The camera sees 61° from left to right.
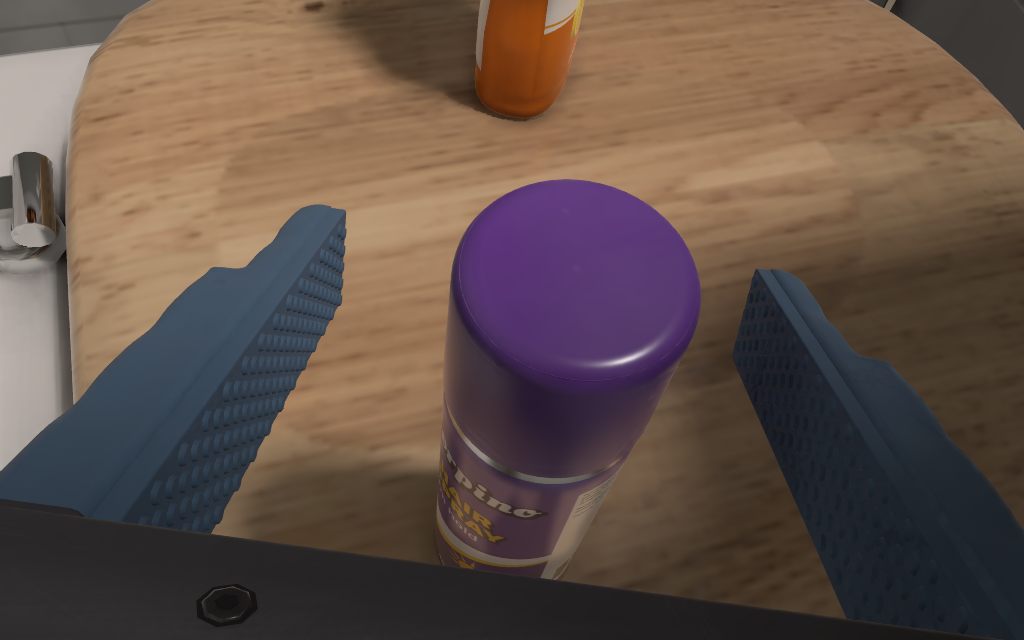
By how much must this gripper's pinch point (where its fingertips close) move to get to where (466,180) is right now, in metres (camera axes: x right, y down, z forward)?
(-0.027, -0.052, 0.167)

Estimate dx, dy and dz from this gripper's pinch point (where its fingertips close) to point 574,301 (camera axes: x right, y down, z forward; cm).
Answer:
(0.3, 0.5, -5.6)

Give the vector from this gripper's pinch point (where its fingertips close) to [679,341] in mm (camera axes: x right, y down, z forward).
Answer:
(21, 12, -56)

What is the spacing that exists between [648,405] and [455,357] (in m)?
0.04

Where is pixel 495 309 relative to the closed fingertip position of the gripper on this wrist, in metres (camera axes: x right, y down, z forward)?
(-0.011, 0.007, -0.058)

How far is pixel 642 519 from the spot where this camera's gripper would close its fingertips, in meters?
0.13

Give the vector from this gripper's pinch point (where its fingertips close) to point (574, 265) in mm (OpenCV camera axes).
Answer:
(3, -1, -52)

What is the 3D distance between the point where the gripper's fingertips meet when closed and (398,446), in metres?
0.12

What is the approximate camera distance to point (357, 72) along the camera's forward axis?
0.40 meters

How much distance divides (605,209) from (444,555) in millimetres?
150

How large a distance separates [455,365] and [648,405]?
3.8cm

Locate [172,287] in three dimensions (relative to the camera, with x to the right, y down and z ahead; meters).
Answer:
(-0.131, -0.013, 0.336)

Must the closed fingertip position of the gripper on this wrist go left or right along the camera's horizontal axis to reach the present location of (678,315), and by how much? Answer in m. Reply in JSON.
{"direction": "right", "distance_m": 0.021}

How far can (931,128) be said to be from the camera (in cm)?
42.0

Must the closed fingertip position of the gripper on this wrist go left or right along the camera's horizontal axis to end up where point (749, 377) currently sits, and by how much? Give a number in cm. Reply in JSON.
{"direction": "right", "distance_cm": 4.5}

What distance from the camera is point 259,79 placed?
0.39m

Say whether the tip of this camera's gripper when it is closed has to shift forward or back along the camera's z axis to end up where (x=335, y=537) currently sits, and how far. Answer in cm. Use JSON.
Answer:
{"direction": "forward", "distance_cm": 8.4}

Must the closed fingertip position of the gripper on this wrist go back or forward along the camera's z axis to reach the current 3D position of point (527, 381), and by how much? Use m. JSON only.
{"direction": "back", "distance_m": 0.060}

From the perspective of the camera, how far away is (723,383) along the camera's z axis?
33.6 cm

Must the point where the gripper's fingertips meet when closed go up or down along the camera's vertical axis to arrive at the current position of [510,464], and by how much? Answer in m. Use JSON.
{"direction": "down", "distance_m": 0.038}
